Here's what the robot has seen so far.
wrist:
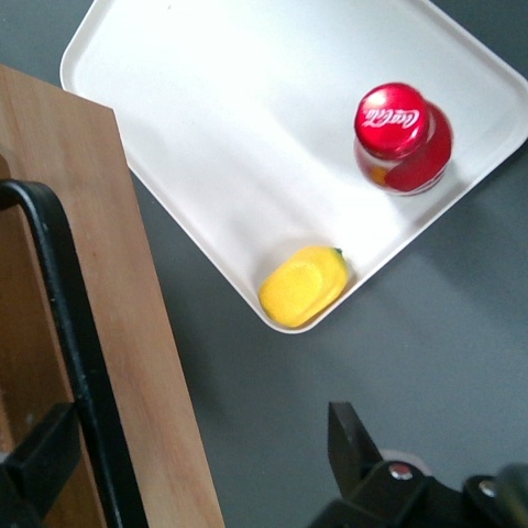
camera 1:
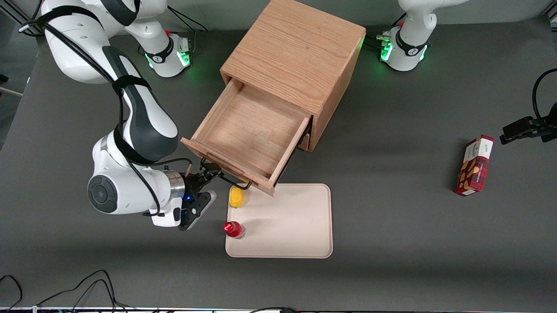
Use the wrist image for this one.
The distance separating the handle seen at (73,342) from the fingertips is two inches.
